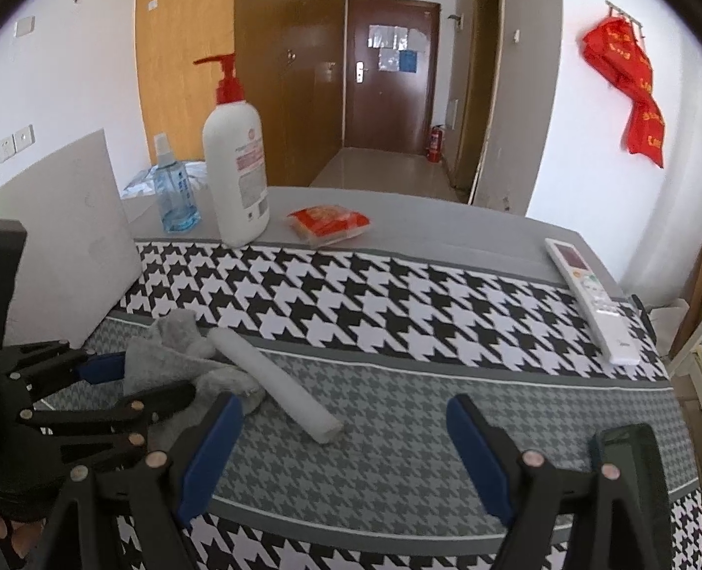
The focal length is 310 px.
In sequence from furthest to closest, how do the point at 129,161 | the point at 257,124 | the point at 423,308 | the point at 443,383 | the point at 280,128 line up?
1. the point at 280,128
2. the point at 129,161
3. the point at 257,124
4. the point at 423,308
5. the point at 443,383

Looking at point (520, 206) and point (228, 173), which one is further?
point (520, 206)

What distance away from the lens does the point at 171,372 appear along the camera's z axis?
157 mm

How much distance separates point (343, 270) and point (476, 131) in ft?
8.344

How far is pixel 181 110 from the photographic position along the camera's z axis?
111.2cm

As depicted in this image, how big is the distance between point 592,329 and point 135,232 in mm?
552

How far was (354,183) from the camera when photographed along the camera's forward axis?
8.251 ft

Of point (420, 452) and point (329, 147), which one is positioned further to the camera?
point (329, 147)

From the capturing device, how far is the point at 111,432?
0.300 ft

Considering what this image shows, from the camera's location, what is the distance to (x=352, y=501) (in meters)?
0.124

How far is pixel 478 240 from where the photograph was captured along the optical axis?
0.329 metres

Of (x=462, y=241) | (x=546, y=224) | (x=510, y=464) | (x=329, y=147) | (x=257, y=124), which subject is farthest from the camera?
(x=329, y=147)

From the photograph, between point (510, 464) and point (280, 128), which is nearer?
point (510, 464)

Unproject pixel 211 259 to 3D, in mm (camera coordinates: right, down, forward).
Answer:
(-140, -29, 284)

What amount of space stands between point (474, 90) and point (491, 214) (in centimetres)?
232.8

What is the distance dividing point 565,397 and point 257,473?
210 mm

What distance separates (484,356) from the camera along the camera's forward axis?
0.655ft

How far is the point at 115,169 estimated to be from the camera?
1058 mm

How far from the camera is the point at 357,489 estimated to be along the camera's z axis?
0.129m

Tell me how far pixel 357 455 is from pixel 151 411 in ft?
0.371

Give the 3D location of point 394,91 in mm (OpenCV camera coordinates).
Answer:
(509, -2265, 2992)

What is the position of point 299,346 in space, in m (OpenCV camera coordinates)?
(-0.035, 0.042, 0.203)

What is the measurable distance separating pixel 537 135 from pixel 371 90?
2705mm
